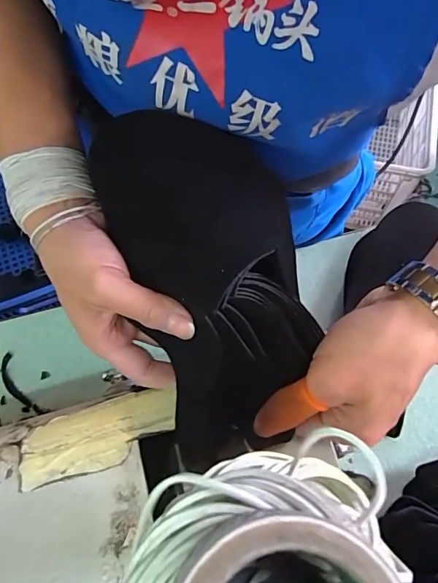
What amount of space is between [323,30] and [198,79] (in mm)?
78

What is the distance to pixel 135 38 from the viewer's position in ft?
0.846

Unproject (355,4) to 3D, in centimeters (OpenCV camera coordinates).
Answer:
(6.5, -13.6, 20.6)

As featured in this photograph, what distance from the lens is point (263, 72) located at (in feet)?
0.804

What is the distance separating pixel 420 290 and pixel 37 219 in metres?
0.230

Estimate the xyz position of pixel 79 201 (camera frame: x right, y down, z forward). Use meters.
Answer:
(-0.093, -0.060, 0.289)

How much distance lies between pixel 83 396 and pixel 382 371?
31.0 centimetres

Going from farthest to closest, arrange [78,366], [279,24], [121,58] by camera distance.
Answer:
[78,366], [121,58], [279,24]

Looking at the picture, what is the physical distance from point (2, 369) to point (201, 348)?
0.274m

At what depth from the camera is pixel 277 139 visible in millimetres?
280

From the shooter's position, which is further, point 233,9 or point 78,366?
point 78,366

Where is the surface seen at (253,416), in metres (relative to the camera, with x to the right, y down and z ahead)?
(0.022, 0.078, 0.271)

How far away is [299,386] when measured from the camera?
0.247 m

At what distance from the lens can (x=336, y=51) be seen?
0.225 meters

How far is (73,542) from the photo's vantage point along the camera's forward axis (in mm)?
263

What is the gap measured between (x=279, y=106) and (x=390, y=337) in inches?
5.75

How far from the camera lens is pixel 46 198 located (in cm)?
27.7

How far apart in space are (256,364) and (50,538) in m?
0.164

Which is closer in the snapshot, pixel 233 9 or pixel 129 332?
pixel 233 9

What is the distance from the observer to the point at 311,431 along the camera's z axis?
260mm

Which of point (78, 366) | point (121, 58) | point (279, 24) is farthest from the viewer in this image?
point (78, 366)

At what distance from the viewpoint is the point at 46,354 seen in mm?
450

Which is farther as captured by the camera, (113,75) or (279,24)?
(113,75)
